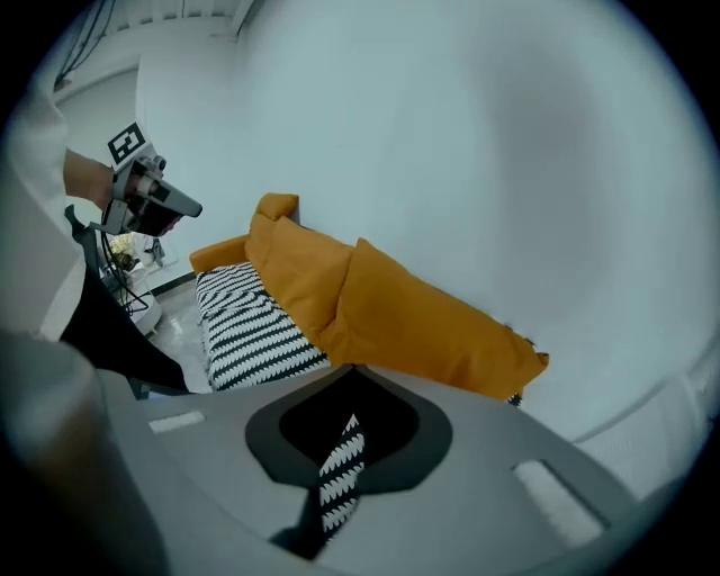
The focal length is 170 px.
What distance is the surface at (212, 350) from the camera at?
(A) 1.013 m
(B) 0.528 m
=> B
Would the surface at (361, 270) be farther from the viewpoint than the surface at (289, 150)?
(A) No
(B) Yes
=> A
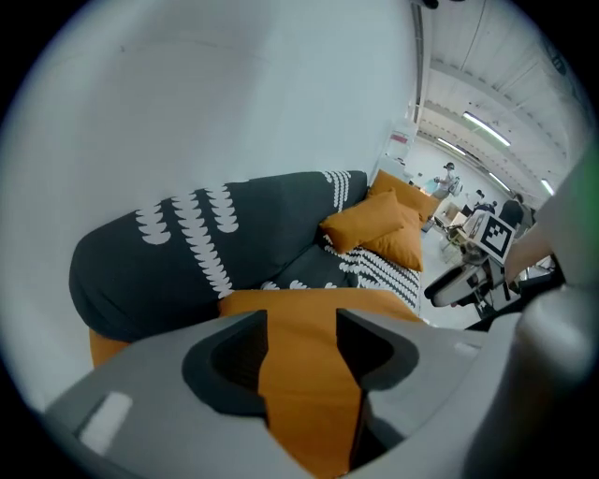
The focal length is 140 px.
What distance is the surface at (407, 134) from the camera at?
(A) 1.048 m
(B) 1.872 m
(C) 3.343 m
(D) 0.587 m
=> A
Would the surface at (409, 137) be farther from the viewpoint than the surface at (410, 222)?
(A) Yes
(B) No
=> A
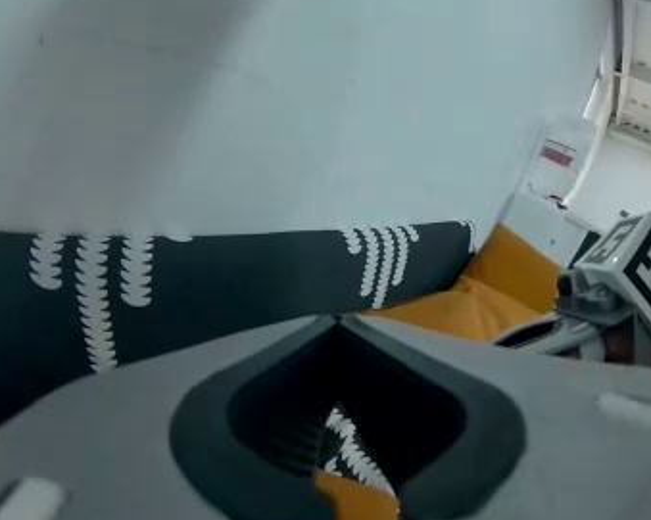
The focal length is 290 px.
What distance is the surface at (400, 367) from the camera at?
(A) 0.046 m
(B) 0.013 m
(C) 0.088 m
(D) 0.024 m
=> C
Would the surface at (248, 275) be farther from the viewpoint than the surface at (367, 183)?
(A) No
(B) Yes
=> A
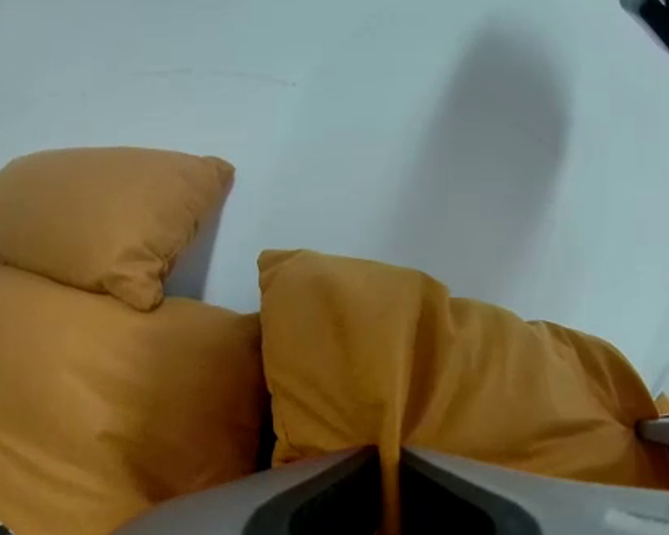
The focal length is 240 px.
What distance is the surface at (314, 134) from the camera at?
(A) 0.268 m
(B) 0.138 m
(C) 0.522 m
=> A
